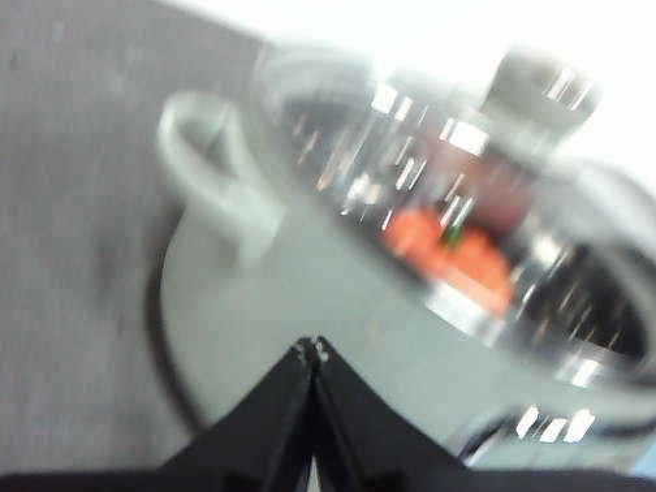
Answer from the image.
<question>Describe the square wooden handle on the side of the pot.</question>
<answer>It's a pale, rounded loop, not square wood.</answer>
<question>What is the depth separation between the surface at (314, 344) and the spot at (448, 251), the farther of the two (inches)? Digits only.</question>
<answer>7.7</answer>
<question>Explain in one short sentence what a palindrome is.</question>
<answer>A palindrome is a word or phrase that reads the same forwards and backwards.</answer>
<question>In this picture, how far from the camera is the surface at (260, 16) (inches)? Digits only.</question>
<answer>30.4</answer>
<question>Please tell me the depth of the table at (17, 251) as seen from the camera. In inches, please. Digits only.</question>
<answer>12.2</answer>
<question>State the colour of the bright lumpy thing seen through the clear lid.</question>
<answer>Orange-red</answer>
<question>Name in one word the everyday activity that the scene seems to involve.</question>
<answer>Cooking</answer>
